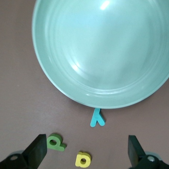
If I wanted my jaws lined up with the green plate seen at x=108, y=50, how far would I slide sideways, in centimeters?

2.6 centimeters to the right

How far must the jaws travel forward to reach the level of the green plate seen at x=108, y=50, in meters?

Roughly 0.054 meters

